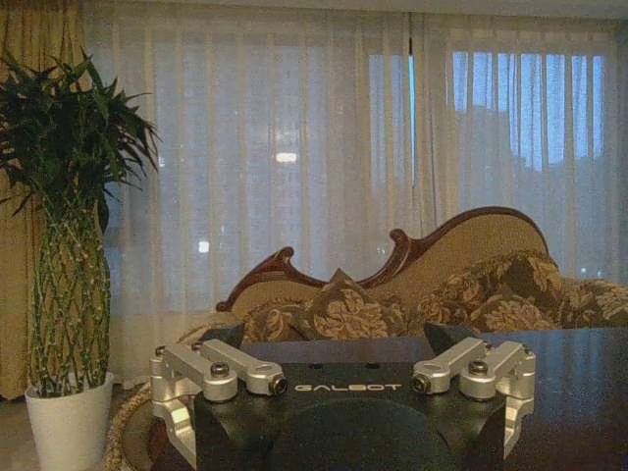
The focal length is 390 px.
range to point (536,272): 5.6 ft
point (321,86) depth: 8.2 ft
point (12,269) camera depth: 7.2 ft
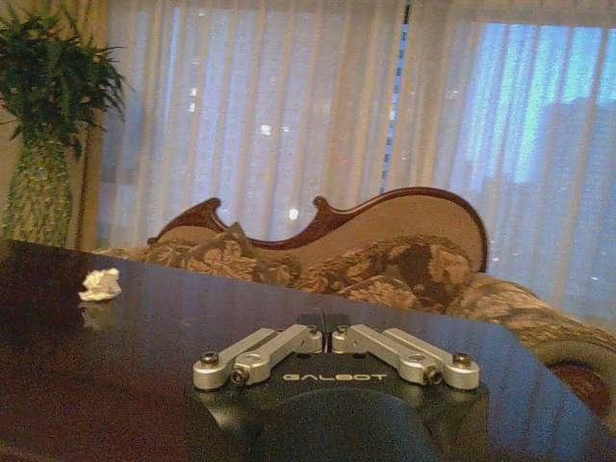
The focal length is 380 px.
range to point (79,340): 1.1 ft
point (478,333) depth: 1.7 ft
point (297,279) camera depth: 5.5 ft
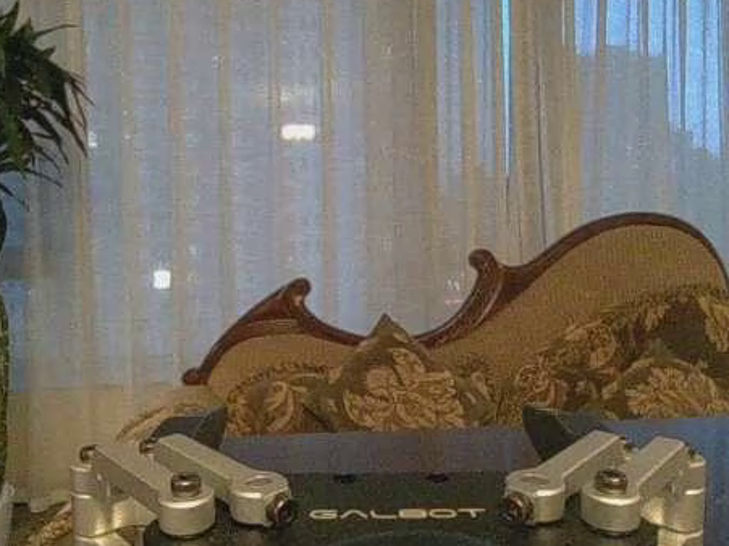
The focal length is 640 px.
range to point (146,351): 8.1 ft
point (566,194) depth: 8.8 ft
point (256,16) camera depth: 8.0 ft
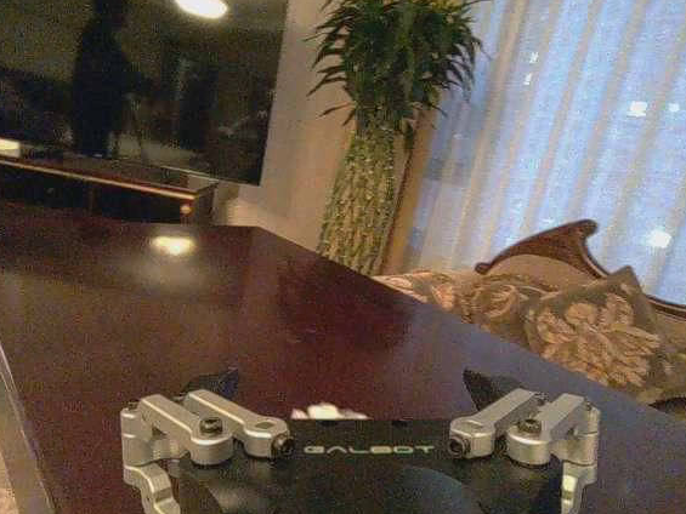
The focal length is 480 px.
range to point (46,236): 1.9 ft
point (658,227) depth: 6.7 ft
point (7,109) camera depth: 7.2 ft
